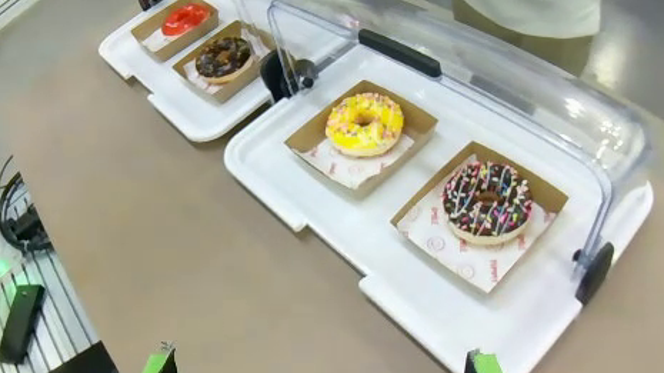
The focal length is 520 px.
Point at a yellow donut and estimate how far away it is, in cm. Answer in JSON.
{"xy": [366, 123], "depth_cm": 62.3}
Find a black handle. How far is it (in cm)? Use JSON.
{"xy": [397, 52], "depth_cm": 41.9}
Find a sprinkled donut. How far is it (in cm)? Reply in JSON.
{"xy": [486, 196], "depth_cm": 49.8}
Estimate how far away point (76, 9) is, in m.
3.27
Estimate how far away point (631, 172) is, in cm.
33.5
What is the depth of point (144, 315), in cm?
58.3
